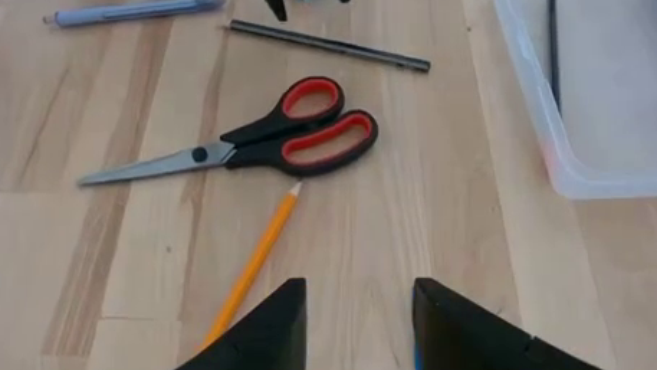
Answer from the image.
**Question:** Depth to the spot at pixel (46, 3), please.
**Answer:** 38.3 cm.

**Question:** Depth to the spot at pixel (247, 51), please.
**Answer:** 35.9 cm.

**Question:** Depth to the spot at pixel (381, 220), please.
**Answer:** 28.5 cm.

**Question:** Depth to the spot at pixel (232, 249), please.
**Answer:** 27.2 cm.

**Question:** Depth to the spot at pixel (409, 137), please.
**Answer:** 32.0 cm.

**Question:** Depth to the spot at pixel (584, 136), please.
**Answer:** 32.1 cm.

